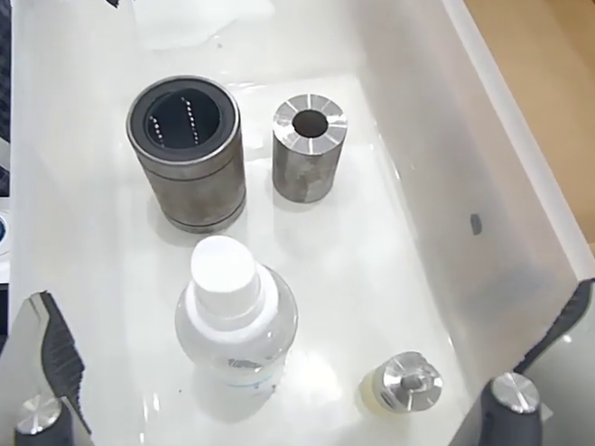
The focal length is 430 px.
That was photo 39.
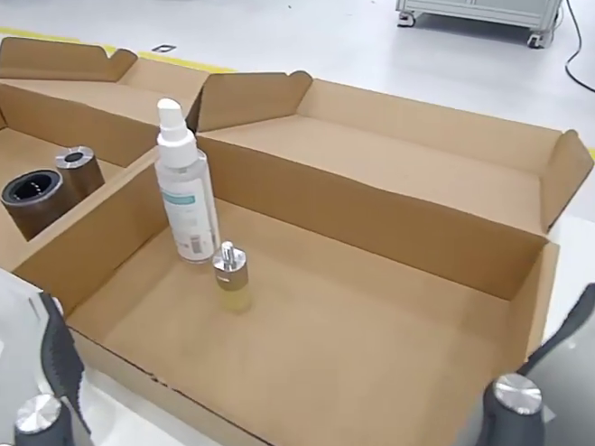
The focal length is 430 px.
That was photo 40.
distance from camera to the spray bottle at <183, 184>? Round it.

Approximately 13 in.

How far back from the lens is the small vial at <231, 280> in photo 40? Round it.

13 in, roughly.

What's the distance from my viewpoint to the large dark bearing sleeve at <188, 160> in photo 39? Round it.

Maybe 7 in.

